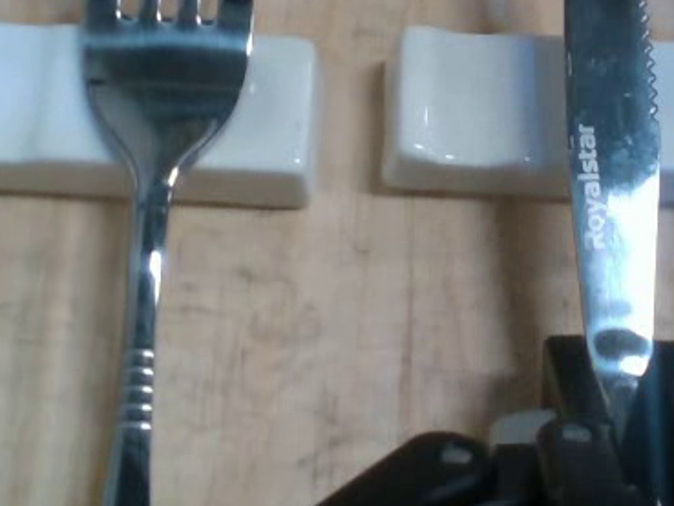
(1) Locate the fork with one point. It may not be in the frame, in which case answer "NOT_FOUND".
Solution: (161, 77)
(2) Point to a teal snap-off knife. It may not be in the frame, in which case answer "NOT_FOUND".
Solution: NOT_FOUND
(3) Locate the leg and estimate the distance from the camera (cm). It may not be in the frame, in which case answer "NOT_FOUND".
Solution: NOT_FOUND
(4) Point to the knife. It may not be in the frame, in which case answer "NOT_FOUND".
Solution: (601, 114)
